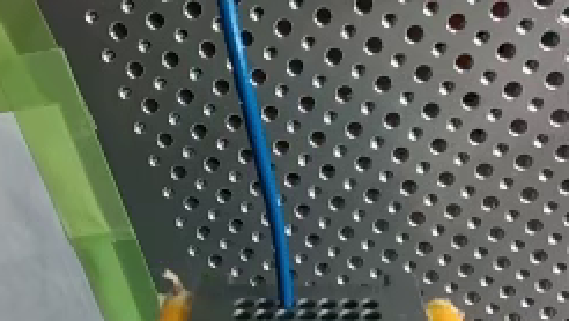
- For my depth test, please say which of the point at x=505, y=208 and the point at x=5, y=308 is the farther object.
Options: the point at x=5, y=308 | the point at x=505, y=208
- the point at x=5, y=308
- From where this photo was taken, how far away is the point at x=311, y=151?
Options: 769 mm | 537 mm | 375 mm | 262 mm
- 375 mm
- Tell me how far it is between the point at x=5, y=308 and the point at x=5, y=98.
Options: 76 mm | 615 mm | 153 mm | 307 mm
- 153 mm
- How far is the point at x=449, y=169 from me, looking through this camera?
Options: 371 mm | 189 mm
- 371 mm
